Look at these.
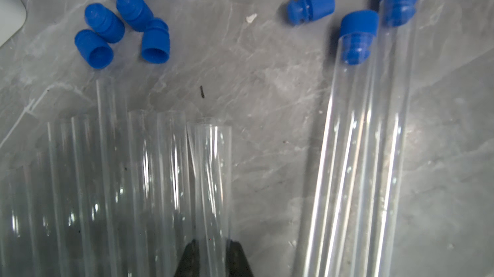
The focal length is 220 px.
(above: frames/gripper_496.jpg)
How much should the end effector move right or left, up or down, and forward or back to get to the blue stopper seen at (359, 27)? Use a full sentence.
Relative to the jaws and in their own frame, the blue stopper seen at (359, 27) is 6.5 cm to the right, 8.0 cm up and 4.9 cm forward.
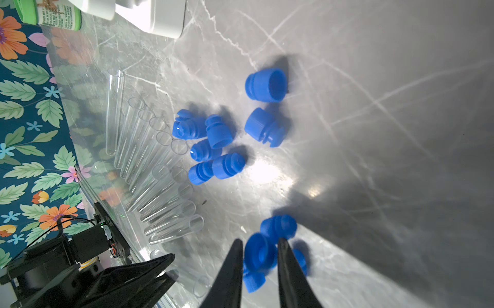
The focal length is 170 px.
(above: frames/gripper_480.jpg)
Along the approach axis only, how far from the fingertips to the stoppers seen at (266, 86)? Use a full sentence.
Along where the gripper points, the separation between its tips and the stoppers seen at (266, 86) is 2.3 cm.
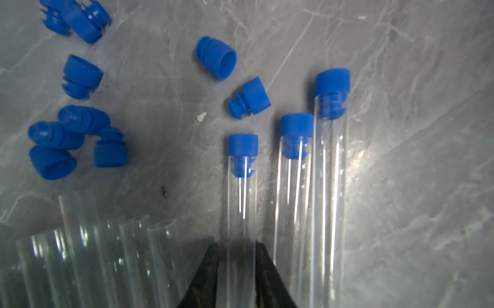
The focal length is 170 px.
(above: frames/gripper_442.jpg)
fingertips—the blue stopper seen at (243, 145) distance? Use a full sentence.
The straight-line distance between the gripper tips and the blue stopper seen at (243, 145) is 5.6 cm.
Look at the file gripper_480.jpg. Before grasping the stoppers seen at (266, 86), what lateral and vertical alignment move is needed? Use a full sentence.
The horizontal and vertical correction to target the stoppers seen at (266, 86) is 0.5 cm to the right and 7.7 cm up.
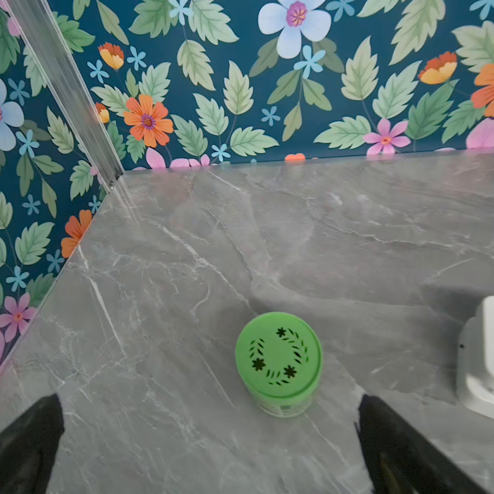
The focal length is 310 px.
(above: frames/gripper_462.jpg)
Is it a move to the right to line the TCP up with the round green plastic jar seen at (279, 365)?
yes
